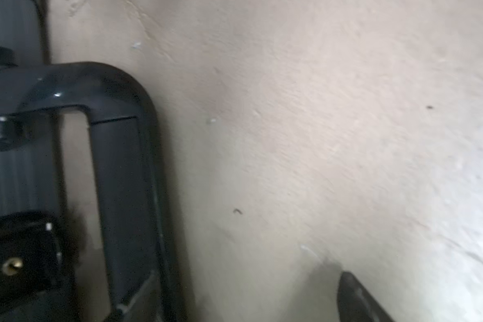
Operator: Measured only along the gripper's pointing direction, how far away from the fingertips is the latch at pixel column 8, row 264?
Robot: 0.4in
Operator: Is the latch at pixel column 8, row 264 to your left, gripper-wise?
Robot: yes
